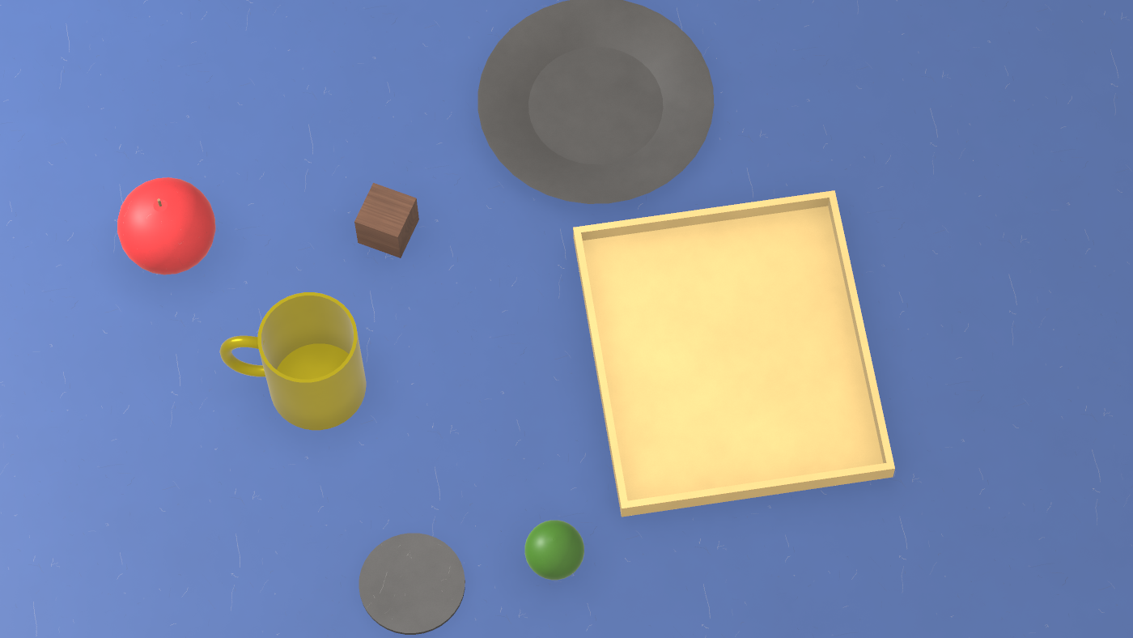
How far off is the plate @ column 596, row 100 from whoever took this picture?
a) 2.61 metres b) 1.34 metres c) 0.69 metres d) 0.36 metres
a) 2.61 metres

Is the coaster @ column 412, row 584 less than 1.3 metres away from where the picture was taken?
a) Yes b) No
b) No

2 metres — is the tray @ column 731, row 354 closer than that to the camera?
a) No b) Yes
a) No

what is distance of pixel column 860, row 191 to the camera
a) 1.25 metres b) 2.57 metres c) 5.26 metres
b) 2.57 metres

